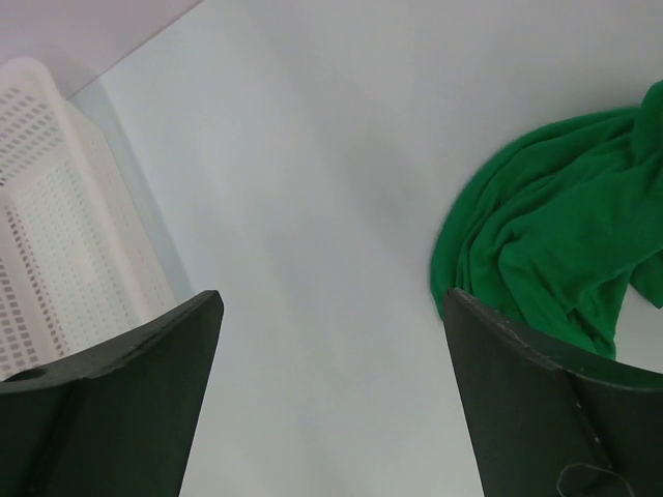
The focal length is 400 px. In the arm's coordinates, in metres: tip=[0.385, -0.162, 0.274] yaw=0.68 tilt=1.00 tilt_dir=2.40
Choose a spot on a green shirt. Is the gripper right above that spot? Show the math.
Green shirt: pixel (559, 238)
Where the gripper would land: (395, 289)
Gap right in the picture ≈ 0.138 m
Gap up in the picture ≈ 0.040 m
Picture right, in the arm's axes = (cos(yaw), sin(yaw)) = (cos(0.68), sin(0.68)) = (0.778, 0.629)
Picture up, in the arm's axes = (-sin(yaw), cos(yaw)) = (-0.629, 0.778)
Move = gap right × picture right + gap up × picture up = 0.138 × (0.778, 0.629) + 0.040 × (-0.629, 0.778) = (0.082, 0.118) m
New position = tip + move = (0.385, -0.162) + (0.082, 0.118) = (0.467, -0.044) m
Distance to move = √(0.082² + 0.118²) = 0.144 m
Lined up (within 0.02 m)? 0.144 ≥ 0.02, so no
